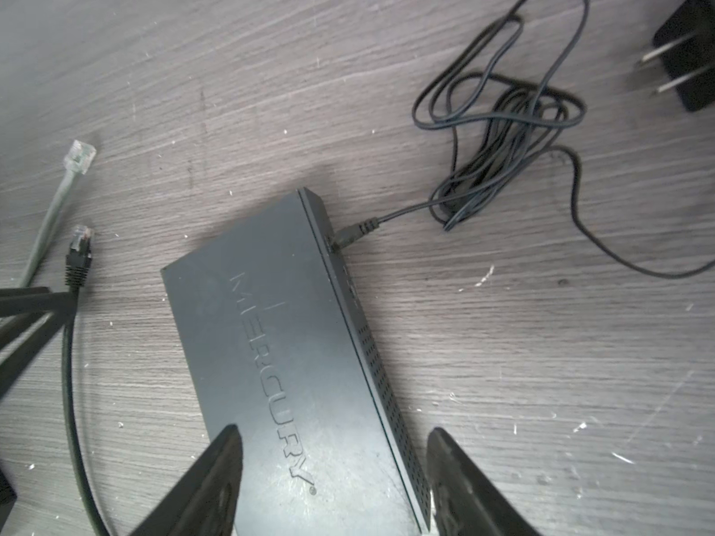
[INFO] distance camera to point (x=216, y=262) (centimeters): 16
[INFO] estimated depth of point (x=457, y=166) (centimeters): 15
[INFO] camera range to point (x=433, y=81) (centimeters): 16
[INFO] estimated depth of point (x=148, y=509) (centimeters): 21
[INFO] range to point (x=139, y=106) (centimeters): 21
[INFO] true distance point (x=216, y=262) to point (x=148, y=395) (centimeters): 12
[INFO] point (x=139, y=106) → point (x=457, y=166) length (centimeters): 23
